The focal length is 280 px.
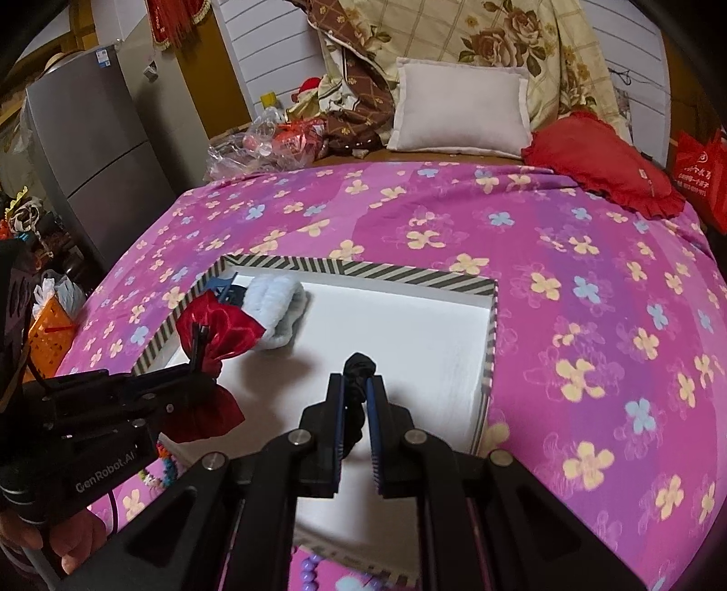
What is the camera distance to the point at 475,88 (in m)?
0.537

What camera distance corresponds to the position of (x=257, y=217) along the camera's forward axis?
49.0 cm

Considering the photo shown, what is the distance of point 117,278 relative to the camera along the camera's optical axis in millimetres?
532

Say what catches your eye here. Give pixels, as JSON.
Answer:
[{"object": "pale fluffy band", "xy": [282, 309]}]

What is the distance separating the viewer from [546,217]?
1.015 ft

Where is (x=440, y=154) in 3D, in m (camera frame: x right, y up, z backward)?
(0.240, 0.415, -0.628)

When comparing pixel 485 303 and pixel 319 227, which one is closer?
pixel 485 303

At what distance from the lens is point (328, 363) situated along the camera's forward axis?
0.235 metres

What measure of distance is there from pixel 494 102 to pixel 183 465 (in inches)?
37.58

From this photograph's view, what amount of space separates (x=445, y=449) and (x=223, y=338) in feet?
0.492

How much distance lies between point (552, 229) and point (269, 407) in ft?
1.297

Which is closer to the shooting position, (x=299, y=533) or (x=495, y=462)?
(x=495, y=462)

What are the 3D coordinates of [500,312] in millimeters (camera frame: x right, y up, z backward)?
(137, -1, -229)

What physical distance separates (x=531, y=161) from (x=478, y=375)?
0.583m

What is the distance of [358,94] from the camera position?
25.99 inches

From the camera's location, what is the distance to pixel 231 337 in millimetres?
170

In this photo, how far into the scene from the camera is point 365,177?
495 mm

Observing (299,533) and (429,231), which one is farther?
(429,231)
